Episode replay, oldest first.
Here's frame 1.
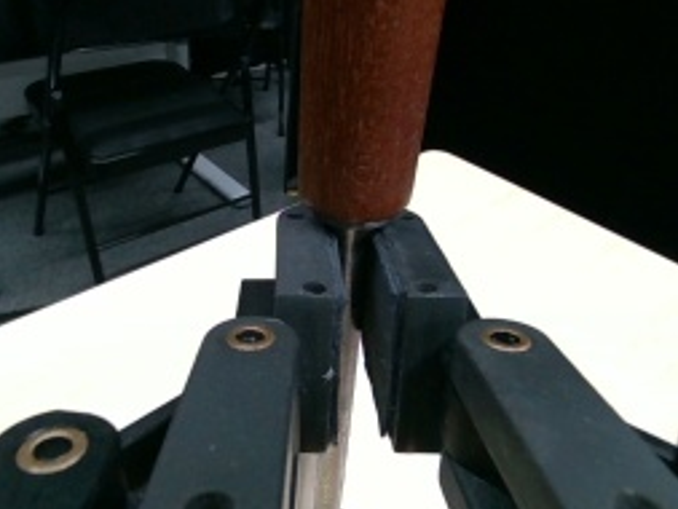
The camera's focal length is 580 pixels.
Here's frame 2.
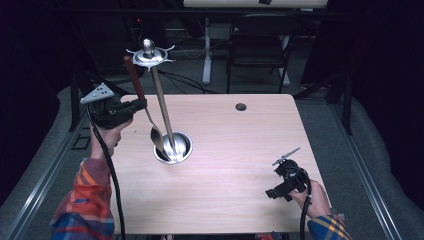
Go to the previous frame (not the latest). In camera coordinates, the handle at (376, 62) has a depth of 0.084 m.
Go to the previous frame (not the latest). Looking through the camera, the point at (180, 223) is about 1.730 m away.
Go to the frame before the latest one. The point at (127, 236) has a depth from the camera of 1.640 m.
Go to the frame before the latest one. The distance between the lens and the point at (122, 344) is 0.444 m.
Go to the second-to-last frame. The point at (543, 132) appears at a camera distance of 1.249 m.
